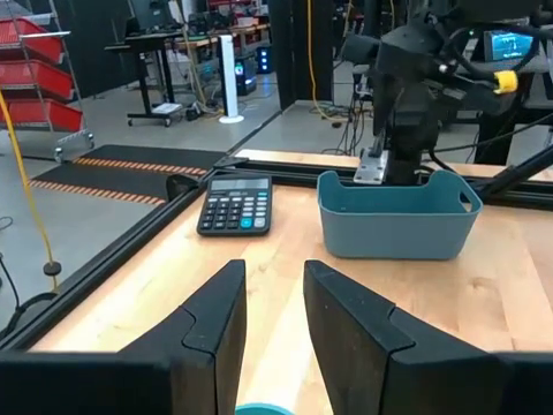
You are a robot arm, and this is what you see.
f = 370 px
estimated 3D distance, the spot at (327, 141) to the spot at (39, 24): 2907 mm.
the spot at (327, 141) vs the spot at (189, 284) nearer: The spot at (189, 284).
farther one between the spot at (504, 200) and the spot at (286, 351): The spot at (504, 200).
